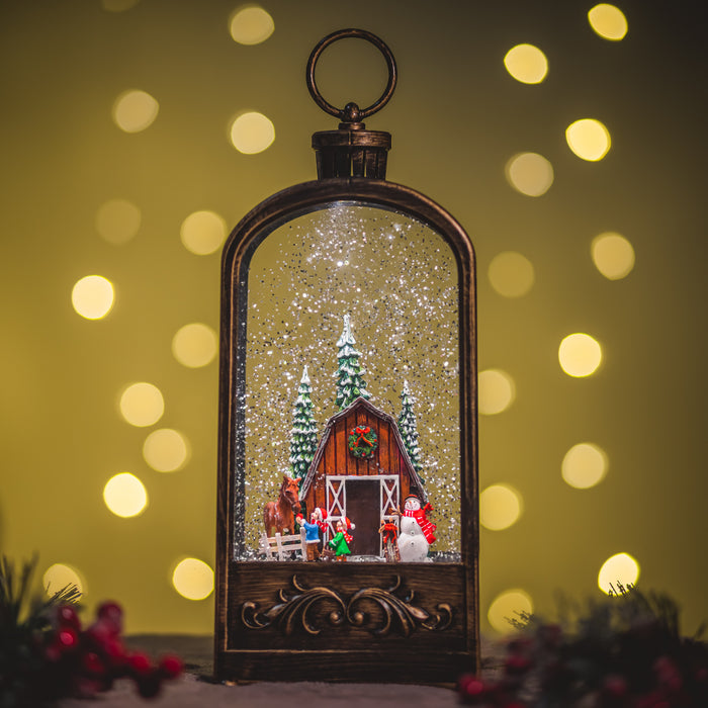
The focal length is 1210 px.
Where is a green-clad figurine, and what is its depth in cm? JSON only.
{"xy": [340, 543], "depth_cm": 46.2}
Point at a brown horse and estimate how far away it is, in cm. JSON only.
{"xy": [282, 509], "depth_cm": 46.6}
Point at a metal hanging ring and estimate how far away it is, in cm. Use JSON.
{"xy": [351, 107], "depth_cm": 47.7}
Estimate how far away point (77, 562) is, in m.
0.56
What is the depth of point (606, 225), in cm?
57.0
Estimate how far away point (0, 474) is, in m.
0.57
